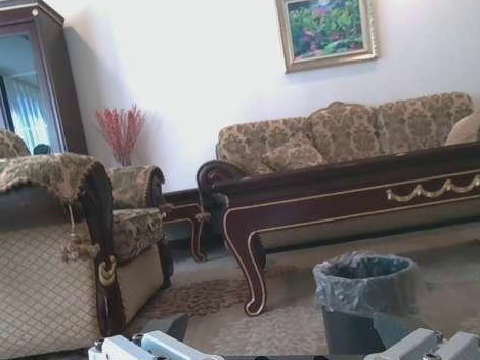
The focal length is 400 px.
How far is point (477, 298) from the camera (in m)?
1.307
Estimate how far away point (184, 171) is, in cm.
348.9
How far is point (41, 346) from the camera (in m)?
1.276
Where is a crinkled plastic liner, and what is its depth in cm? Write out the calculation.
Location: (358, 283)
Edges: (316, 285), (423, 285)
Size in the image = 423 − 316 = 107 px
Real size ≈ 23.3 cm
Depth = focal length × real size ÷ size in the image = 400 × 23.3 ÷ 107 = 87.1 cm
